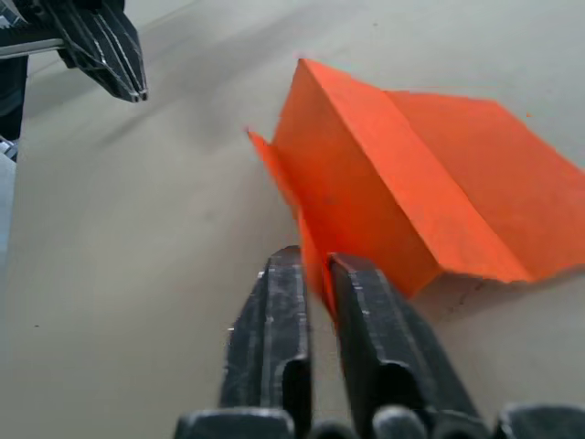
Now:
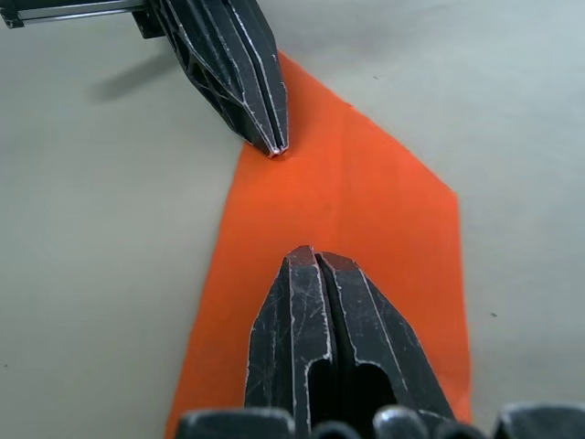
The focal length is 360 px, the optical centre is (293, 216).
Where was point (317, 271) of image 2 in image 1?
on the gripper
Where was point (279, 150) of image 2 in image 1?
moved
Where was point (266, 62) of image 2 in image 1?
moved
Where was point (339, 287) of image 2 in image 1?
on the gripper
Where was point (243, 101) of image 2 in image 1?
moved
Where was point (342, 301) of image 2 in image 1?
on the gripper
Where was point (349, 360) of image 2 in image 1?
on the gripper
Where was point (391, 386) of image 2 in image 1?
on the gripper
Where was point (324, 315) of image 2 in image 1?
on the gripper
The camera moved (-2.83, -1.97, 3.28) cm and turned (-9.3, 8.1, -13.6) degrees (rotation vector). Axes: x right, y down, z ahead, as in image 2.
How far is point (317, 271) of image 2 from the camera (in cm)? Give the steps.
In image 1: it moves with the camera, so can't triangulate
Estimated depth ≈ 7.7 cm
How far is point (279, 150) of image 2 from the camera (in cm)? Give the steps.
In image 1: it moved, so can't triangulate
Estimated depth ≈ 11.9 cm
